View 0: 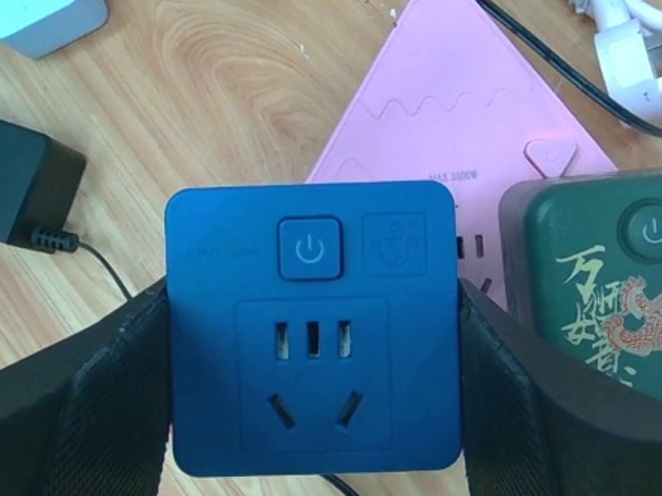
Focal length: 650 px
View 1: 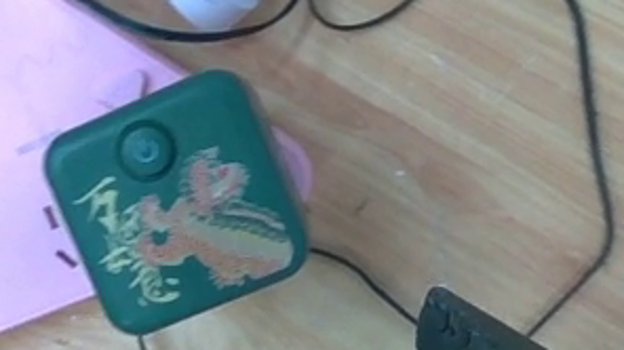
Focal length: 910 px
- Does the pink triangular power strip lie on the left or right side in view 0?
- Right
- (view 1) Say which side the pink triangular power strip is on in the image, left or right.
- Left
